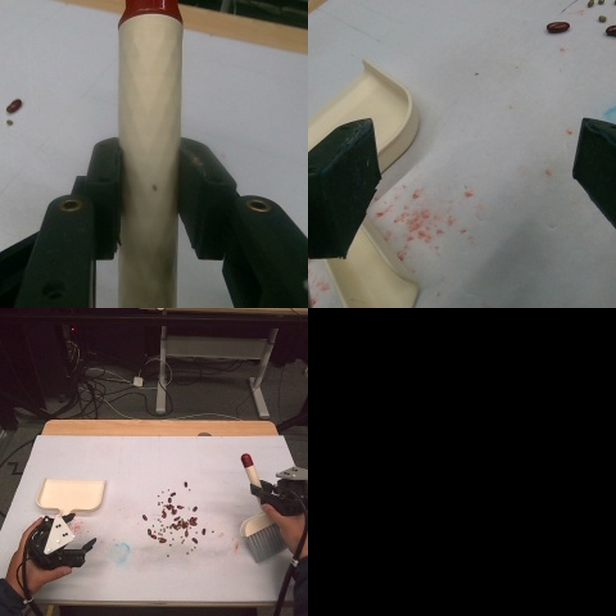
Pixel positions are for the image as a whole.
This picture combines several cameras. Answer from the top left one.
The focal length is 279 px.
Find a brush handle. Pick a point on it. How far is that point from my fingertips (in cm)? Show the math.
Where the fingertips would meet: pixel (147, 175), depth ≈ 11.2 cm
Brush handle: pixel (149, 128), depth ≈ 9.2 cm
Forward = object depth − fingertip depth = 9.2 − 11.2 = -2.0 cm
Right of the fingertips ≈ -0.1 cm
Down from the fingertips ≈ -1.7 cm
Straight-line distance = √(forward² + right² + down²) = √((-2.0)² + (-0.1)² + (-1.7)²) = 2.6 cm
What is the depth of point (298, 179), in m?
0.203
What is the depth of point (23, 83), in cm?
27.6
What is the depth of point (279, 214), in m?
0.070
